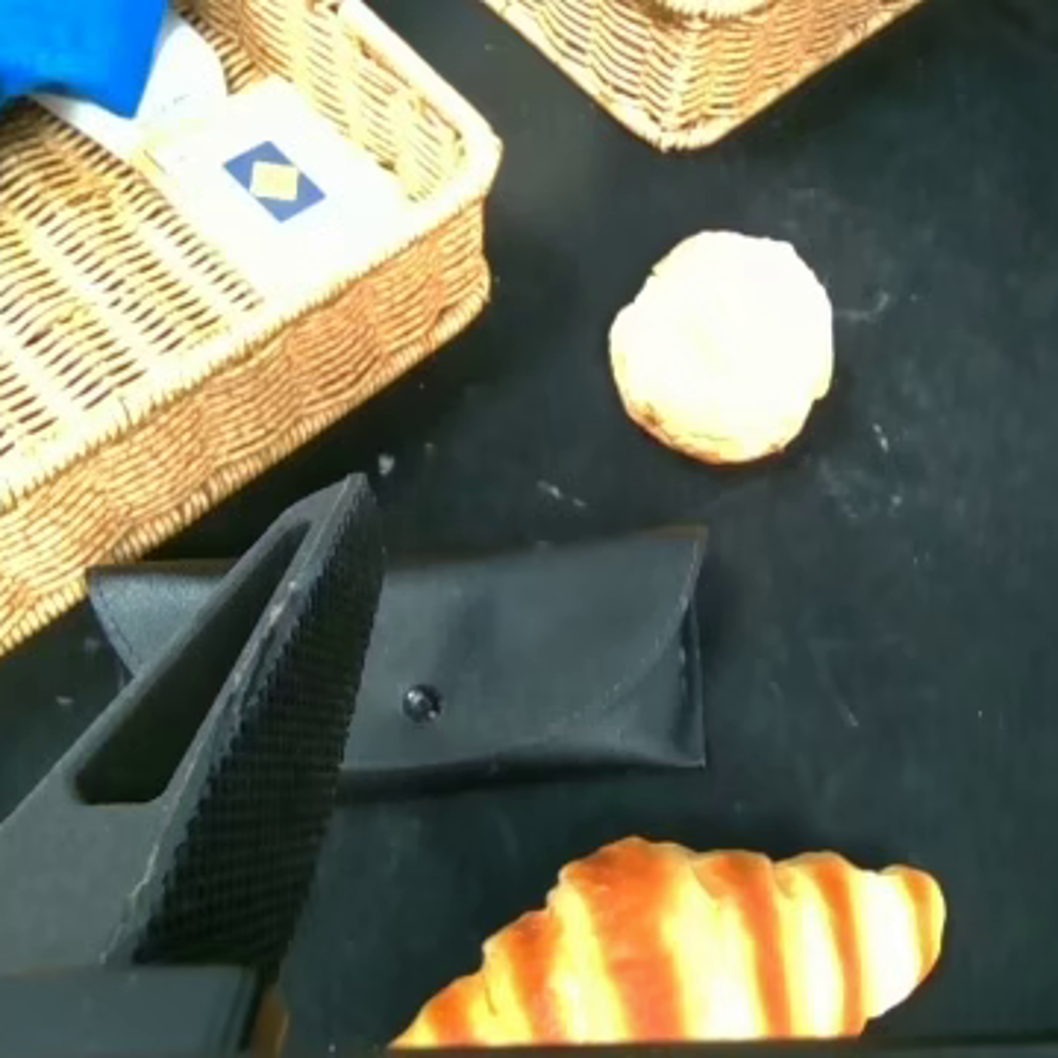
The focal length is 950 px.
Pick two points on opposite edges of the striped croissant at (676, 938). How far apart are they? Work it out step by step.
Real size ≈ 12.3 cm
Opposite edges: (487, 943), (939, 933)
Size in the image = √((939 − 487)² + (943 − 933)²) = 452 px
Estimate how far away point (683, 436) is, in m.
0.32
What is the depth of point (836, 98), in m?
0.43
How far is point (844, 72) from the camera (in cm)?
43.6
